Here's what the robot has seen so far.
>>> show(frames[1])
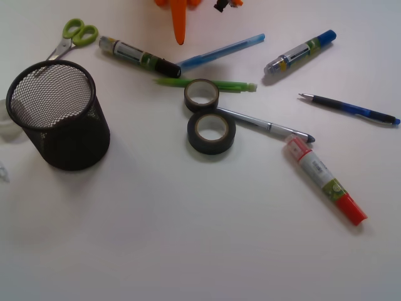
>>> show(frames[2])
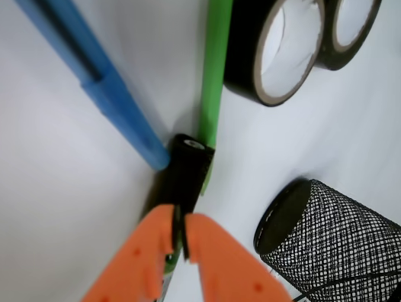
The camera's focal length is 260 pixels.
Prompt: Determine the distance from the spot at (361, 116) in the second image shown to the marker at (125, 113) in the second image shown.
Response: about 27.6 centimeters

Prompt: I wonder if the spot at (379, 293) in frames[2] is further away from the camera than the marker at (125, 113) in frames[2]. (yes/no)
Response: yes

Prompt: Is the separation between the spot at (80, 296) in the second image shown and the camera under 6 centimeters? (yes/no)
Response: no

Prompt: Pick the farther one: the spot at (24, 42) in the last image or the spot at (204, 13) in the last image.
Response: the spot at (204, 13) in the last image

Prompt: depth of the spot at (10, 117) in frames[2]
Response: about 6.8 centimeters

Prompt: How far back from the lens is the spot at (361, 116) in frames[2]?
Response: about 27.6 centimeters

